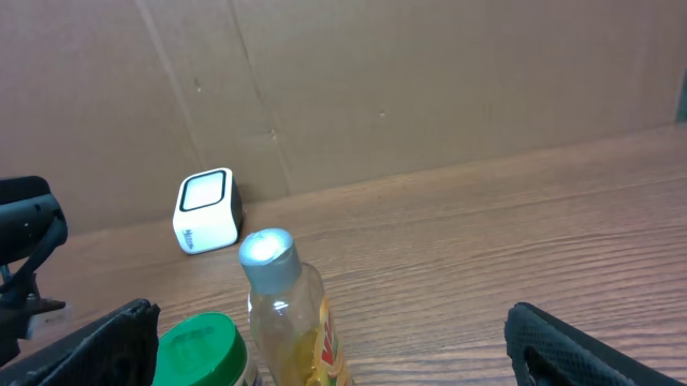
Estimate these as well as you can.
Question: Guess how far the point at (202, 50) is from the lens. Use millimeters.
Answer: approximately 561 mm

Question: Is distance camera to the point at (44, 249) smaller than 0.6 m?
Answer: yes

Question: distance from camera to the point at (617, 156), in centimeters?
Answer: approximately 51.5 cm

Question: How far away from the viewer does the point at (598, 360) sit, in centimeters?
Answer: approximately 6.3 cm

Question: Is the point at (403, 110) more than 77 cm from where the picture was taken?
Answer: no

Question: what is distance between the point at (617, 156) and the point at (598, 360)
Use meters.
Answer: approximately 0.588 m

